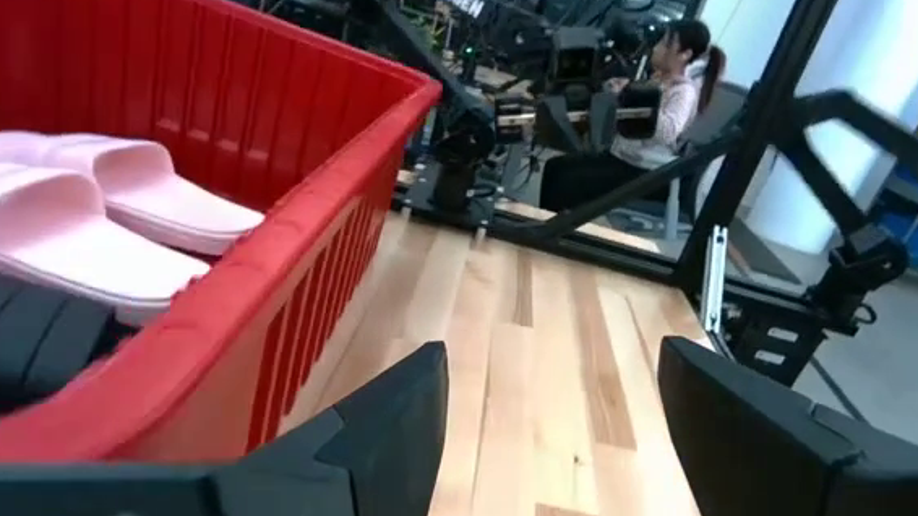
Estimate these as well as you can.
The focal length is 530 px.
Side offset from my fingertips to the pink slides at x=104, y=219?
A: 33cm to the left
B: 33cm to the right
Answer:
A: 33cm to the left
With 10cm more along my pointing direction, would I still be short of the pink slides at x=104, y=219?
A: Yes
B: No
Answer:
A: Yes
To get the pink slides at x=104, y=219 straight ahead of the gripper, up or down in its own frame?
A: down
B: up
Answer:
A: down
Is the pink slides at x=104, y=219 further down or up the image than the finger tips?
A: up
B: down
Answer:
A: up
